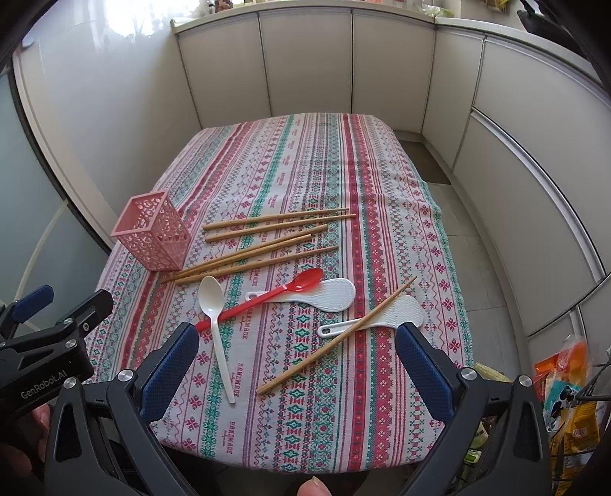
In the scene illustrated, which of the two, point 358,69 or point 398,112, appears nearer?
point 358,69

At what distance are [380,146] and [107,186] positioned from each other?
0.789m

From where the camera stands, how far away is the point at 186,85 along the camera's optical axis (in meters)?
0.843

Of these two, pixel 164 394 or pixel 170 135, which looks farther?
pixel 170 135

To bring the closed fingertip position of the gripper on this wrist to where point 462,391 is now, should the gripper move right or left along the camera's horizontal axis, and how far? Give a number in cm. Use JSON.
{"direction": "right", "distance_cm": 5.5}

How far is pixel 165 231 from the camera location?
0.939 feet

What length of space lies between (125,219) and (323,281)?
29.9 cm

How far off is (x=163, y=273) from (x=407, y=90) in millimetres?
1255

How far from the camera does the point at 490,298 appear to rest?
1.889 feet

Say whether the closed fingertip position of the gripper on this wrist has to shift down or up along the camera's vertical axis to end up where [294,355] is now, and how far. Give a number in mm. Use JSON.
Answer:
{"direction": "down", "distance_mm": 76}

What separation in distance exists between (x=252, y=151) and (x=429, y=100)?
3.307 feet

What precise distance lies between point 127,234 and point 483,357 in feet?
2.819

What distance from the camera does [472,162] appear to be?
0.653m

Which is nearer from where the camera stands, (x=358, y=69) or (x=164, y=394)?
(x=164, y=394)

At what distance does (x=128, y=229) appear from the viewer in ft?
0.909

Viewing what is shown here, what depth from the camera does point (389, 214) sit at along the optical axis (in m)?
0.361

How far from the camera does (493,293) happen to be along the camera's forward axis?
584 mm

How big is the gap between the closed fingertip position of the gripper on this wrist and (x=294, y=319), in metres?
0.155

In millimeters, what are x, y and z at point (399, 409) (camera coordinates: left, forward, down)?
(-113, 203, 169)

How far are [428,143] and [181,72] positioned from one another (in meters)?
1.342

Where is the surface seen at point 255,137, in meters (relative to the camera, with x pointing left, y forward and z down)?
(0.115, 0.561, -0.322)

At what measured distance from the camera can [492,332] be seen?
51.3 cm

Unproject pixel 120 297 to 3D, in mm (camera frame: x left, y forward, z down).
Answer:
(296, 305, 65)

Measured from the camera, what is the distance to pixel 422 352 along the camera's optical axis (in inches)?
3.22

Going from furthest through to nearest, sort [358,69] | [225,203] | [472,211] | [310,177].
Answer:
[358,69]
[472,211]
[310,177]
[225,203]

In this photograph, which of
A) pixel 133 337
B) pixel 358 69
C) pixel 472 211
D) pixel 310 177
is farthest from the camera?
pixel 358 69

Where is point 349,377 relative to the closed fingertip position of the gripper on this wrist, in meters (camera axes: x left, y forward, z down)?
(-0.056, 0.104, 0.097)
